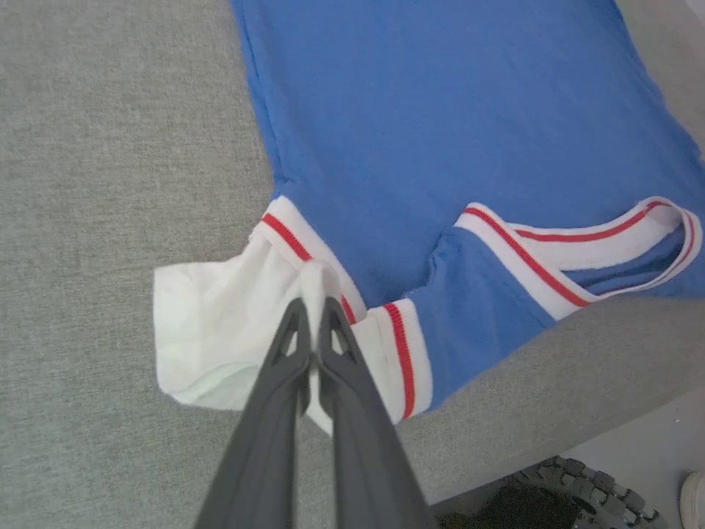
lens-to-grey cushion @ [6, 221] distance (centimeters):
12.5
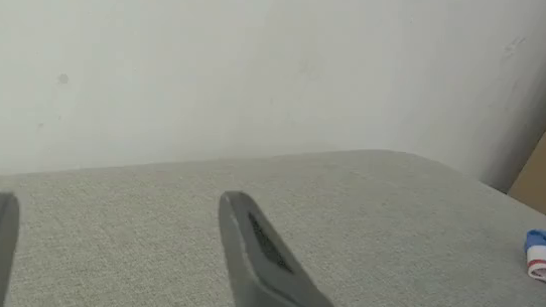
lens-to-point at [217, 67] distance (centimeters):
54.6
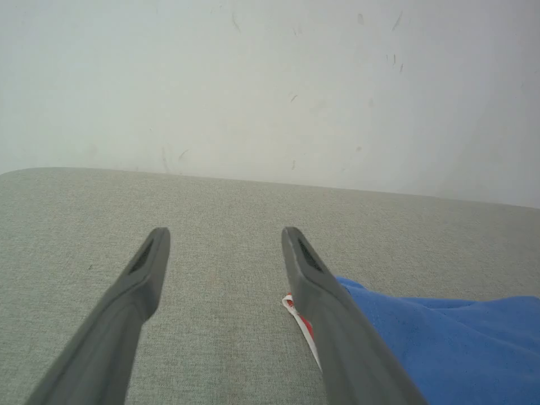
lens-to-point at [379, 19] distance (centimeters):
45.2
